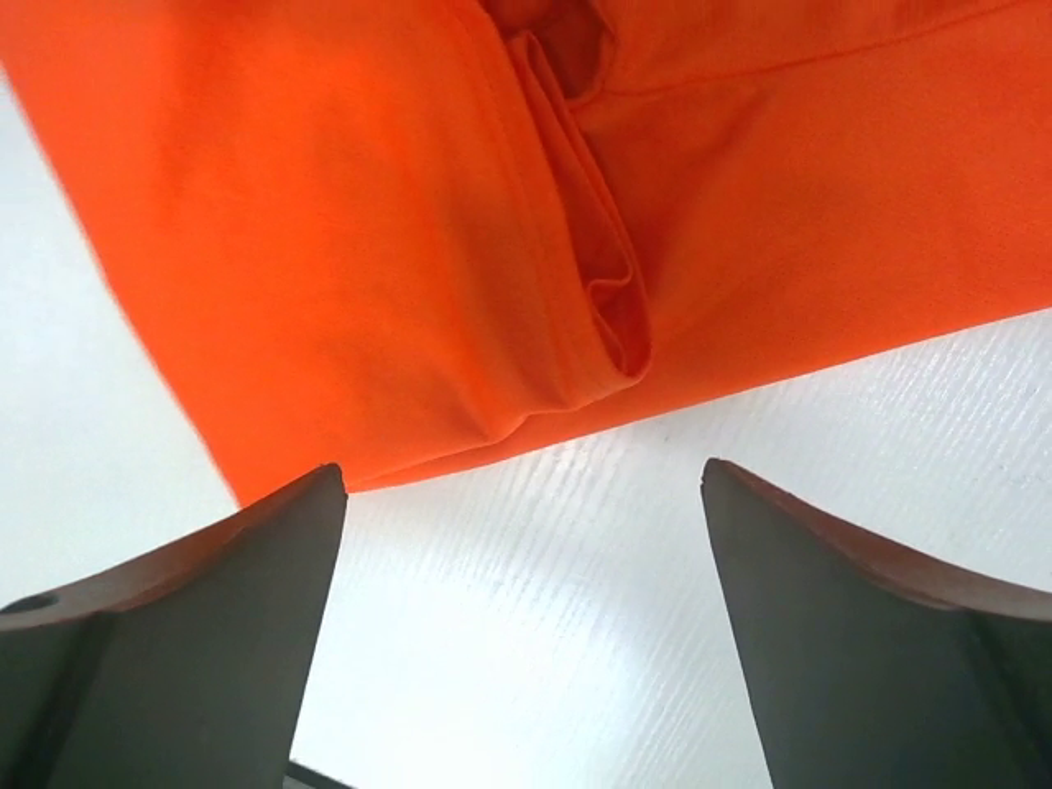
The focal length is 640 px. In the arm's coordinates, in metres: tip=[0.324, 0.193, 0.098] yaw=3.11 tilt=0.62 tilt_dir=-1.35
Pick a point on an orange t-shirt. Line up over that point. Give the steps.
Orange t-shirt: at (411, 239)
Going straight down, the gripper lands at: (557, 406)
Offset right in the picture ~ -0.046 m
Offset up in the picture ~ 0.053 m
Picture right, in the arm's axes = (cos(yaw), sin(yaw)) = (cos(3.11), sin(3.11)) = (-1.000, 0.032)
Picture up, in the arm's axes = (-sin(yaw), cos(yaw)) = (-0.032, -1.000)
Move = offset right * picture right + offset up * picture up = -0.046 * (-1.000, 0.032) + 0.053 * (-0.032, -1.000) = (0.044, -0.054) m
New position = tip + move = (0.324, 0.193) + (0.044, -0.054) = (0.368, 0.139) m
Length of the move = sqrt(0.044**2 + (-0.054)**2) = 0.070 m
Lined up already (within 0.02 m)? 0.070 >= 0.02, so no
